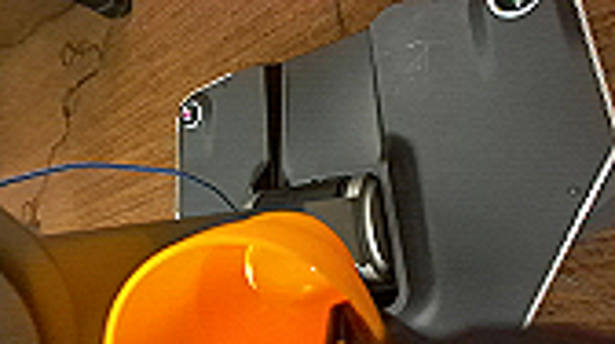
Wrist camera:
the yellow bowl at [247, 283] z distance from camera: 161 millimetres
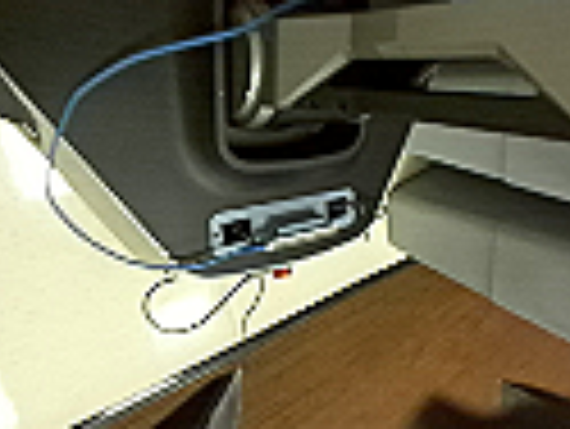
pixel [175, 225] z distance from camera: 446 millimetres
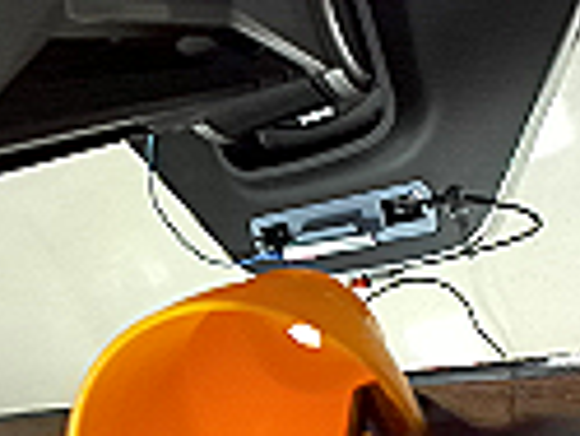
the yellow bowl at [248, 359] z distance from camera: 179 millimetres
